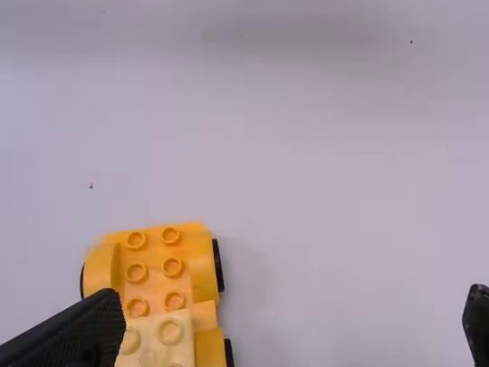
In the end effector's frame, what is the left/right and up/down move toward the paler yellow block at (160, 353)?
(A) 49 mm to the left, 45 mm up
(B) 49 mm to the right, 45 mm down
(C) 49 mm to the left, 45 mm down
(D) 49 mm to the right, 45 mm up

C

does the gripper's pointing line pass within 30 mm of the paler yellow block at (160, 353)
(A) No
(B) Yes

A

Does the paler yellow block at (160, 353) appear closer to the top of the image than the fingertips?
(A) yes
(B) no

B

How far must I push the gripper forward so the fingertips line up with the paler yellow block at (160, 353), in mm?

20 mm.

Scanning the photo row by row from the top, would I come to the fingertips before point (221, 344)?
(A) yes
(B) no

A

